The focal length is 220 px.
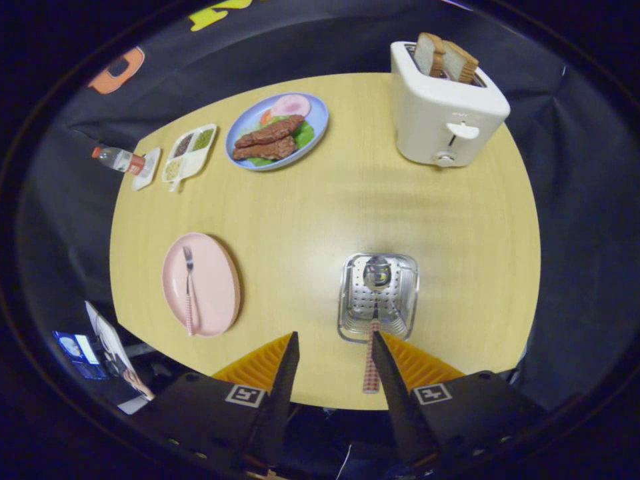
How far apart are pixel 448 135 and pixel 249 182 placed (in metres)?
0.32

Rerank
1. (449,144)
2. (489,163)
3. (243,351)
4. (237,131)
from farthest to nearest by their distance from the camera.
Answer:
(237,131) → (243,351) → (489,163) → (449,144)

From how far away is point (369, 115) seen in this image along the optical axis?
32.1 cm

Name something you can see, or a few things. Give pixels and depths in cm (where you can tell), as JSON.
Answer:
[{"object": "fork", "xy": [189, 289], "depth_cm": 35.5}, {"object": "pink plate", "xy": [216, 280], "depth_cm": 34.1}, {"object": "wire cutlery holder", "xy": [348, 313]}, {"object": "small bottle", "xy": [118, 160]}, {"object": "spoon", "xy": [377, 273], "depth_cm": 26.6}, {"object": "divided condiment tray", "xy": [189, 152], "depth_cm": 39.0}]

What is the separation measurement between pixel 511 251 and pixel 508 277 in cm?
4.8

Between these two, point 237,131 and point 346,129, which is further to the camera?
point 237,131

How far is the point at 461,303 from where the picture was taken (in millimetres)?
253

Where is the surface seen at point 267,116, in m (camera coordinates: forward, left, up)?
(0.354, 0.112, 0.284)

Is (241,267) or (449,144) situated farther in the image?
(241,267)

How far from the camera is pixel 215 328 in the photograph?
1.074ft

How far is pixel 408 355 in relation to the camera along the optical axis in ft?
0.32

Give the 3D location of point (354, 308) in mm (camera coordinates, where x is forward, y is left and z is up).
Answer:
(276, -45, -106)

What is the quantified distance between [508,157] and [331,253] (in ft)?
1.30

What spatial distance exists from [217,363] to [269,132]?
516mm

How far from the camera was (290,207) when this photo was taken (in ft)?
1.09

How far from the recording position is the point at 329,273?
12.04 inches

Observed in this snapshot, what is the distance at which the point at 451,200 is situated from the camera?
10.88 inches

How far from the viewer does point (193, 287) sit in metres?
0.35
